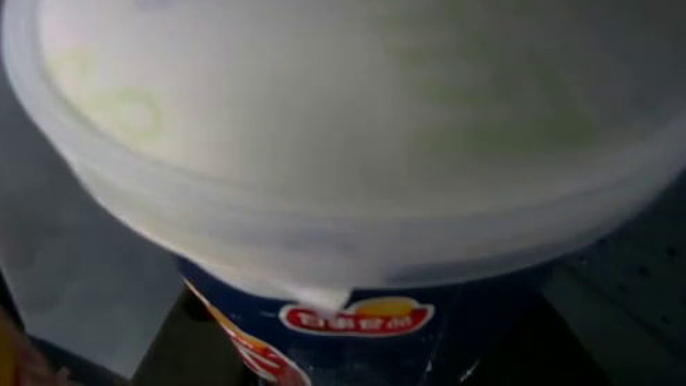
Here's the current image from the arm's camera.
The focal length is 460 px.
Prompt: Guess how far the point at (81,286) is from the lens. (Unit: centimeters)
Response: 28.1 cm.

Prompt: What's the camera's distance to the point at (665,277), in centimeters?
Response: 24.4 cm.

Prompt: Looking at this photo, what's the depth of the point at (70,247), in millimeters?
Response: 298 mm.

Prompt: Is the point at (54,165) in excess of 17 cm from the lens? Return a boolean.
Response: True

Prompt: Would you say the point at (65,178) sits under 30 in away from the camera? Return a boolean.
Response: True

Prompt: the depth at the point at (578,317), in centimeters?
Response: 27.8 cm.

